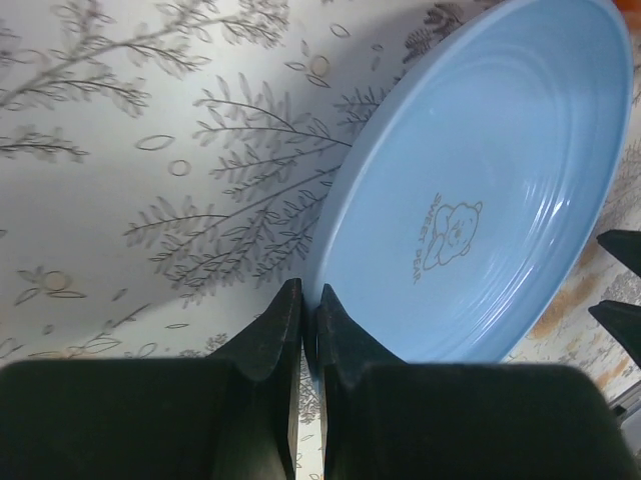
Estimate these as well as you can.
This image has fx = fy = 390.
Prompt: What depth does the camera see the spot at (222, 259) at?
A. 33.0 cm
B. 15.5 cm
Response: B

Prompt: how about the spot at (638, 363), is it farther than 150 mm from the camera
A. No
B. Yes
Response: B

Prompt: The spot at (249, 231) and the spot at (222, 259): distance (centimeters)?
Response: 1.5 cm

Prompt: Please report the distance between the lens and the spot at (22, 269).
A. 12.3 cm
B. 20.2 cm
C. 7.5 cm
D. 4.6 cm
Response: A

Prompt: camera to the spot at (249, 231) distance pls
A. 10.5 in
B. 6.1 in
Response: B

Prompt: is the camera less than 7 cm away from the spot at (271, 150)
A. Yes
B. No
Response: B

